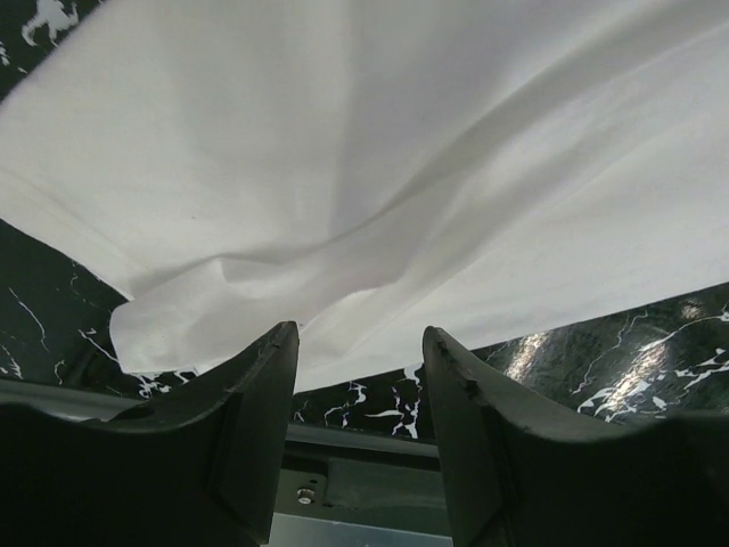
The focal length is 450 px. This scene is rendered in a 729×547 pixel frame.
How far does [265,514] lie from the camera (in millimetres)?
108

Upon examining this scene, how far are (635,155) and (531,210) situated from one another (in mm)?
37

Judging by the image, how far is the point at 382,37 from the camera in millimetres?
125

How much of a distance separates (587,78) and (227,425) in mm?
131

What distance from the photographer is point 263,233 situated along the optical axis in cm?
18.9

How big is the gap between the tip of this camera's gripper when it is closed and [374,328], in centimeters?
6.5

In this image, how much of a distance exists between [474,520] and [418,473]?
264mm

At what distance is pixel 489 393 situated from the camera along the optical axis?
0.288 feet

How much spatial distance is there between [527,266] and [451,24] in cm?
9.9

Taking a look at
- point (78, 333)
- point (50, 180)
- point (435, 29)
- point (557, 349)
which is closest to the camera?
point (435, 29)

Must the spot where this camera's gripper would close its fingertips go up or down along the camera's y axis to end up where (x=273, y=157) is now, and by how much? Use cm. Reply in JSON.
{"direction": "up", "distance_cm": 6.3}

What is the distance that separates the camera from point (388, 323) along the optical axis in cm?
21.2

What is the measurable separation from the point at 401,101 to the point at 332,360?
13.8cm

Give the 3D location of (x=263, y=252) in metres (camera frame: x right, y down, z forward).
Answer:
(-0.045, -0.011, 0.197)

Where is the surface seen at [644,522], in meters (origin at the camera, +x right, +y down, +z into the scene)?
(0.025, 0.022, 0.040)

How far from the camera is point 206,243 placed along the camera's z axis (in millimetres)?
195

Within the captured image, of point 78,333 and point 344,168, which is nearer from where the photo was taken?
point 344,168

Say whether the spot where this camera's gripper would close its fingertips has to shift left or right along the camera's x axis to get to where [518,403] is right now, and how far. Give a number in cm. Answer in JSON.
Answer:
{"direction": "right", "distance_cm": 3.1}

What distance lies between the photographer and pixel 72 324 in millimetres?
246

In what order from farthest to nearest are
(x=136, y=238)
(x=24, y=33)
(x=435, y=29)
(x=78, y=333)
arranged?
(x=78, y=333) → (x=136, y=238) → (x=24, y=33) → (x=435, y=29)

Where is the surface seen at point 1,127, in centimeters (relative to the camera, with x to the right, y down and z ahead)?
(-13.3, -5.5, 16.0)

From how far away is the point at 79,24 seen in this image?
0.136m

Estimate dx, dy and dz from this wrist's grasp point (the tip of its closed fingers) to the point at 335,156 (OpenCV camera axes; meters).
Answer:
(-0.009, -0.062, 0.009)

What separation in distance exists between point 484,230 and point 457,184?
2.2 centimetres

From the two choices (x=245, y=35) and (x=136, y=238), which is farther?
(x=136, y=238)

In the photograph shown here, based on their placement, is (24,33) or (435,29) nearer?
(435,29)

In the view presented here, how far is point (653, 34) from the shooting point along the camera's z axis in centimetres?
11.7
